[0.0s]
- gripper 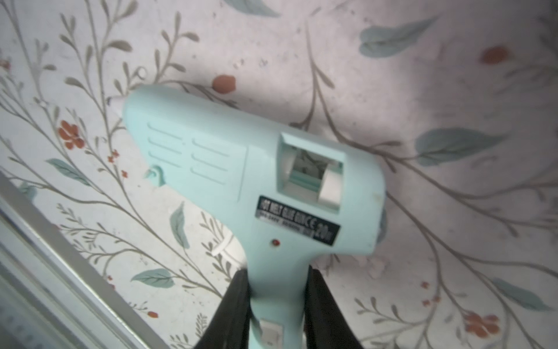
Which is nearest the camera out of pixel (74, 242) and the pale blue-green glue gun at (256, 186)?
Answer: Closer: the pale blue-green glue gun at (256, 186)
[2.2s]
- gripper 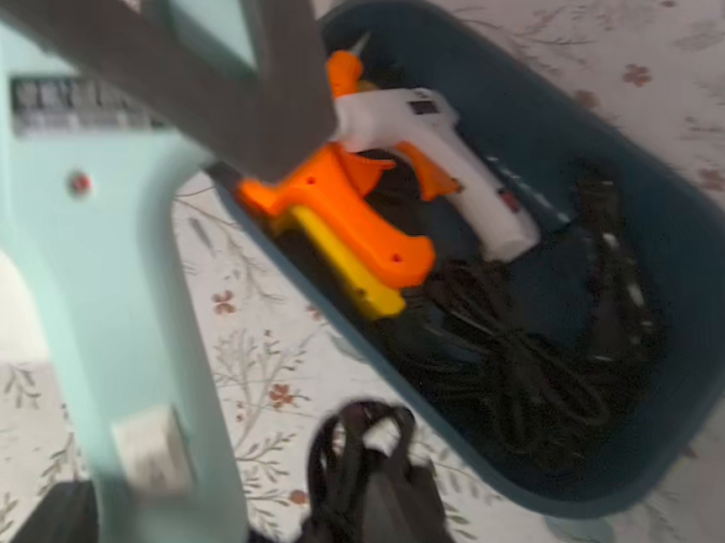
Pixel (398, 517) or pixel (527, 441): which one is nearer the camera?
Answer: pixel (398, 517)
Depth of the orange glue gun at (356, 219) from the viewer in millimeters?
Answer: The camera is 296 millimeters from the orange glue gun at (356, 219).
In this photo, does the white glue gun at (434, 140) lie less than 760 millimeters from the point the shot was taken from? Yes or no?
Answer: Yes.
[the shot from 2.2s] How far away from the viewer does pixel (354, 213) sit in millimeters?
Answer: Its depth is about 297 millimeters.
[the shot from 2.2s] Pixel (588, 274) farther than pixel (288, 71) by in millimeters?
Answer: Around 280 millimeters deeper.
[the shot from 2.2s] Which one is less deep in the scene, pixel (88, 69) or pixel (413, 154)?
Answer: It looks like pixel (88, 69) is nearer.
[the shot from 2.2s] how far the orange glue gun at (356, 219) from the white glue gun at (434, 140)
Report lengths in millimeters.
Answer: Approximately 68 millimeters.
